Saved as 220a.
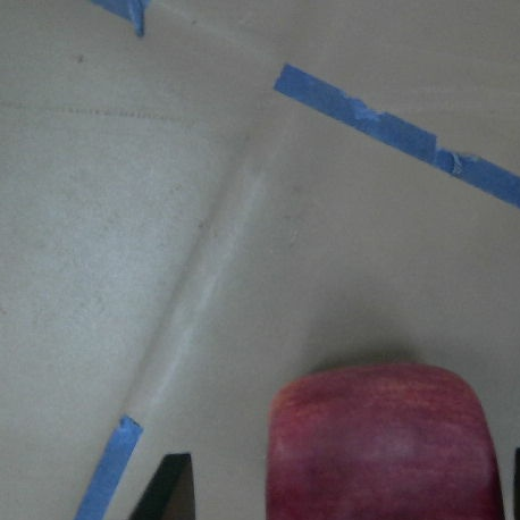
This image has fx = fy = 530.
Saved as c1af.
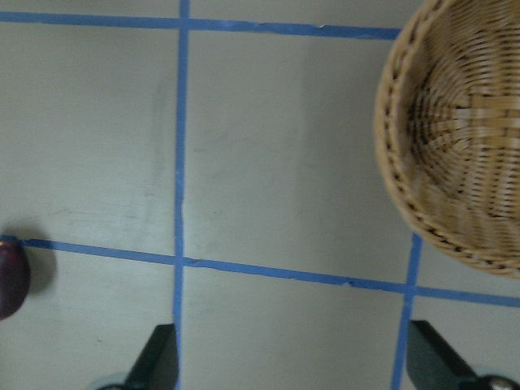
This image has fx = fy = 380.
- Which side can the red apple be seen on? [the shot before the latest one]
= right
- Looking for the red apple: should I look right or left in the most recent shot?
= left
